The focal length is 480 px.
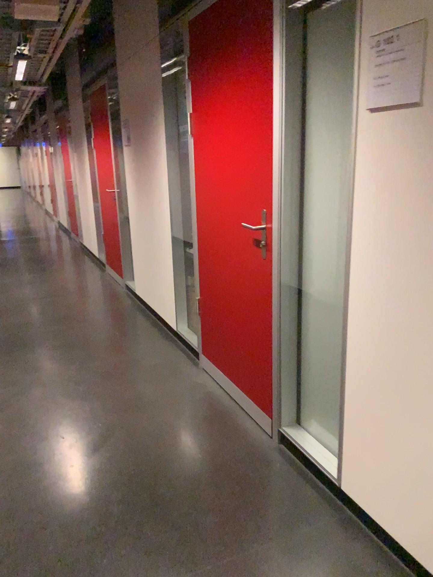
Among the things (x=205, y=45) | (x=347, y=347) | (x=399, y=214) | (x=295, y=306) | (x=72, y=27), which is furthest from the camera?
(x=72, y=27)

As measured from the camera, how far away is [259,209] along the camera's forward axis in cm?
222

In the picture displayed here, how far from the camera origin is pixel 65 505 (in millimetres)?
1974

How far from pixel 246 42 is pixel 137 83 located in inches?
77.5

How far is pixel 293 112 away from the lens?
6.45 feet

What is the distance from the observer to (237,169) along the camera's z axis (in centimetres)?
239

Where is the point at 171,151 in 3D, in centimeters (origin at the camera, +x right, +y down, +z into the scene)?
(-31, -91, 332)

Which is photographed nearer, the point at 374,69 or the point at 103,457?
the point at 374,69

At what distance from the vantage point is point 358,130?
152cm

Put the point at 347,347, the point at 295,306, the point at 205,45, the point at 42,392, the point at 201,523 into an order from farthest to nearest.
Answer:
the point at 42,392 > the point at 205,45 > the point at 295,306 > the point at 201,523 > the point at 347,347

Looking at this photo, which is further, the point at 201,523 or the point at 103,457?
the point at 103,457

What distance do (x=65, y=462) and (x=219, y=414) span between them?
2.73 feet

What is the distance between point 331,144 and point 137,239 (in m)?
2.81

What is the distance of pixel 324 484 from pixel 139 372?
155 cm

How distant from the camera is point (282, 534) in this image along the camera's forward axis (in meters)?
1.78

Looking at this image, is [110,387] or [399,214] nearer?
[399,214]

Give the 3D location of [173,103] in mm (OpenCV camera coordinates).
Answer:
(-277, -1181, 3170)

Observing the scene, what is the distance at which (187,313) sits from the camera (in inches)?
140

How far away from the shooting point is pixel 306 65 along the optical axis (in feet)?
6.27

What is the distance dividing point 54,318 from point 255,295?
2551mm

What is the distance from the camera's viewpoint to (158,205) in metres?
3.67

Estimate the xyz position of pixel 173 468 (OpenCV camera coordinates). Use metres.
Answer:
(-0.19, 0.85, 2.18)

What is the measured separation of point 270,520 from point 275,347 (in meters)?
0.75
